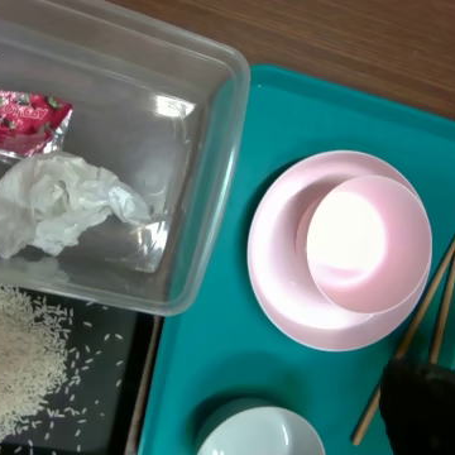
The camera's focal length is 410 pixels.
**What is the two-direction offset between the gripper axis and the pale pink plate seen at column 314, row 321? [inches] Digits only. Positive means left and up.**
(-4.7, -7.0)

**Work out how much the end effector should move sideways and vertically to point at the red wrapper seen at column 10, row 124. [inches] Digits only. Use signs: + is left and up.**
(+5.4, +0.2)

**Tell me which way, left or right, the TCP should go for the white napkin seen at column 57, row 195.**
left

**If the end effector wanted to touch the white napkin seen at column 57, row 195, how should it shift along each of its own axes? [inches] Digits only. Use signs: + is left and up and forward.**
(+3.8, -1.6, +8.6)

